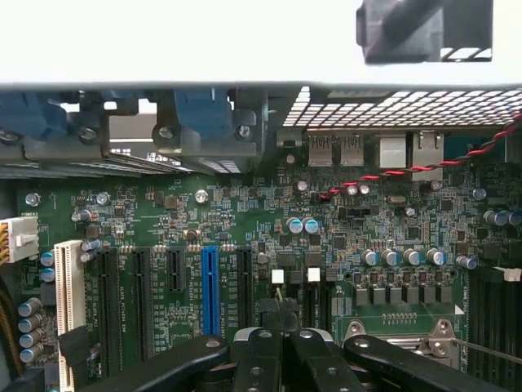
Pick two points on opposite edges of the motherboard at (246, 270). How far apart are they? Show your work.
Real size ≈ 29.9 cm
Opposite edges: (23, 282), (511, 258)
Size in pixels = √((511 − 23)² + (282 − 258)²) = 489 px
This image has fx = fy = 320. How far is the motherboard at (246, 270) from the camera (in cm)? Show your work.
Distance from the camera = focal length × real size / size in pixels = 320 × 29.9 / 489 = 19.6 cm
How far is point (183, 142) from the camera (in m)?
0.08
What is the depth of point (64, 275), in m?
0.18
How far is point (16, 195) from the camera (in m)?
0.19
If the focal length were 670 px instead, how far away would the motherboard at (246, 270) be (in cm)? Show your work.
Distance from the camera = focal length × real size / size in pixels = 670 × 29.9 / 489 = 41.0 cm
